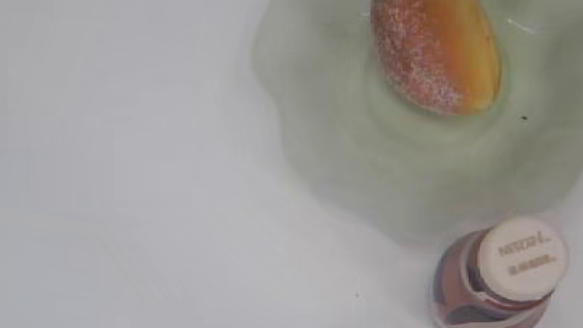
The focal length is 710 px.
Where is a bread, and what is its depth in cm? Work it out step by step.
Location: (434, 35)
Endpoints: (376, 53), (481, 7)
Size in the image = sqrt((481 - 376)^2 + (53 - 7)^2) = 115 px
Actual size: about 6.4 cm
Distance from the camera = focal length * actual size / size in the image = 710 * 6.4 / 115 = 39.5 cm
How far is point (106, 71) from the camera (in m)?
0.49
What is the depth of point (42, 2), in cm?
50.8
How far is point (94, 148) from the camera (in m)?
0.48
